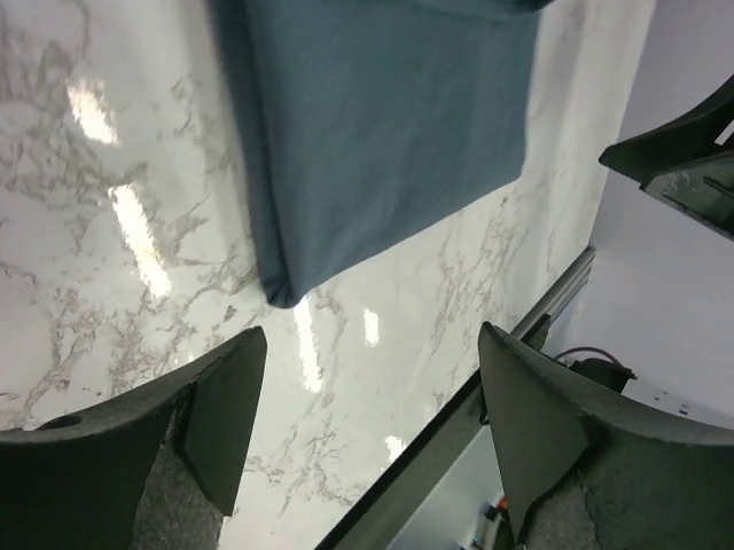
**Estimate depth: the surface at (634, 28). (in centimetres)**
53.2 centimetres.

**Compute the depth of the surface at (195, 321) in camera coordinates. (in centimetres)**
Roughly 20.9 centimetres.

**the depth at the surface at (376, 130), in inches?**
Its depth is about 9.0 inches.

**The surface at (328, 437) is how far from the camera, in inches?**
I'd say 13.5 inches.

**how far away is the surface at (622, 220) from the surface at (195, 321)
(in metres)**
It comes to 0.767 metres.

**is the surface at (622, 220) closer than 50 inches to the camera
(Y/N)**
Y

